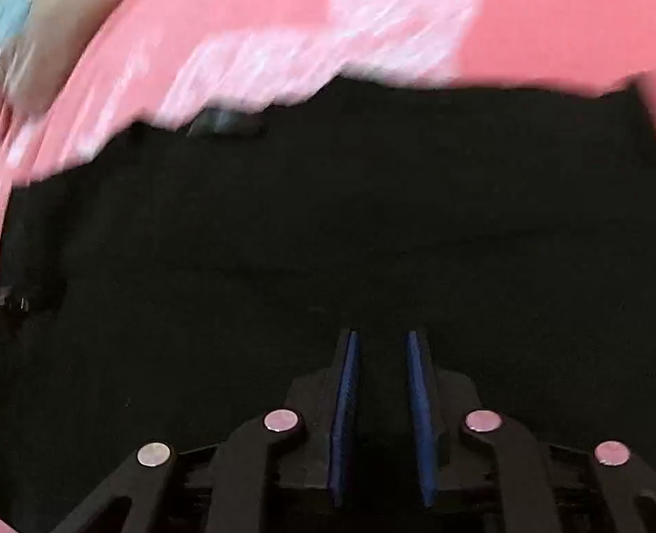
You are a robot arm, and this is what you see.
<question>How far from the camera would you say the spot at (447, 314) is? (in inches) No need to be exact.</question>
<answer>5 inches</answer>
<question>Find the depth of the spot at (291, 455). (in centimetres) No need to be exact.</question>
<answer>8 centimetres</answer>
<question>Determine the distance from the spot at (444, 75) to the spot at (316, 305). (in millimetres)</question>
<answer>128 millimetres</answer>
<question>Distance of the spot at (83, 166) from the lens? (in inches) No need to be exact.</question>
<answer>9 inches</answer>
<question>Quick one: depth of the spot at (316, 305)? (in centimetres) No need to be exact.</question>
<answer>15 centimetres</answer>
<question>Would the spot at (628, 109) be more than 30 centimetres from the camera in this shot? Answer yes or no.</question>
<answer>no</answer>
